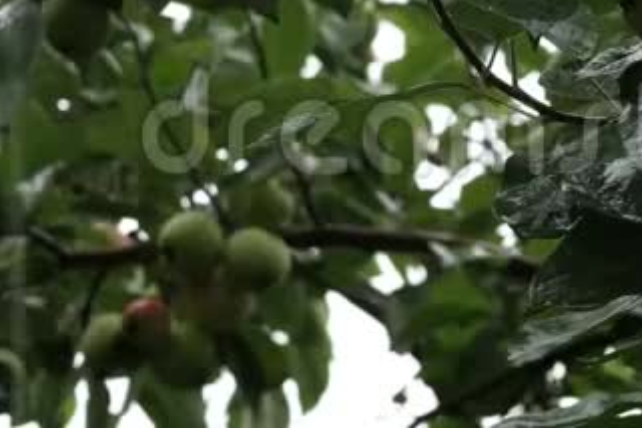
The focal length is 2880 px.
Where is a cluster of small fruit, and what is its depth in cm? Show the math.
Location: (189, 304)
Endpoints: (103, 376), (269, 232)
Apparent span = sqrt((269 - 103)^2 + (376 - 232)^2) = 220 px
Actual span ≈ 14.9 cm
Distance = focal length * actual span / apparent span = 2880 * 14.9 / 220 = 195.1 cm
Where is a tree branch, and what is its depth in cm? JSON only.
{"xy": [297, 242], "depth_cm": 201.7}
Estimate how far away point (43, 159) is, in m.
1.973
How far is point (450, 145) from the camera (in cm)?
215.0
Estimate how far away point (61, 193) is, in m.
2.072
